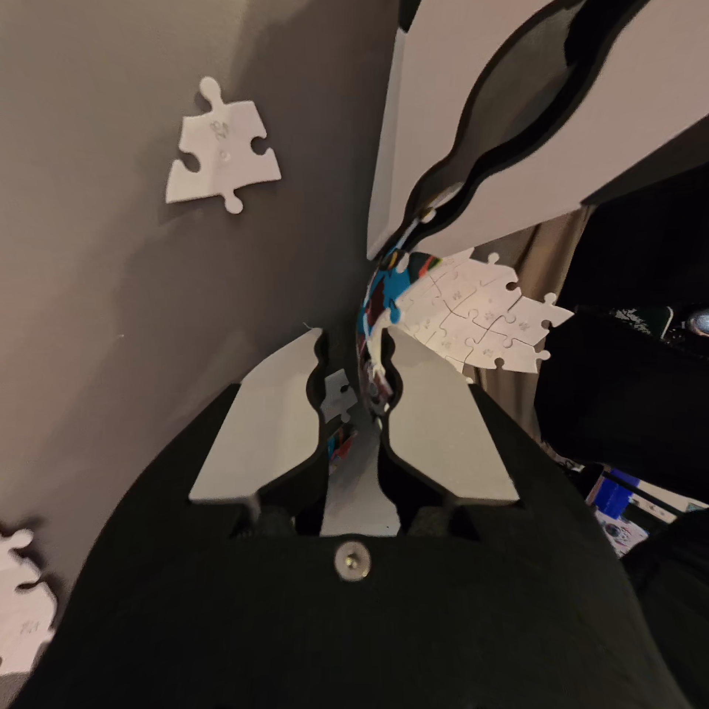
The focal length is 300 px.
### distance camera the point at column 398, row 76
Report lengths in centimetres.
6.9

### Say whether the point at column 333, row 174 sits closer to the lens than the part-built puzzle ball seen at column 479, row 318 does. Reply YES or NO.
YES

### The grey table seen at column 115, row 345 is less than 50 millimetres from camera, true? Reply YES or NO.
NO

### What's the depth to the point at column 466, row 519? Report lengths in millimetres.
60

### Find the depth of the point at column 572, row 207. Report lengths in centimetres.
7.7

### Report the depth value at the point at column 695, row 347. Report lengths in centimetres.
23.9

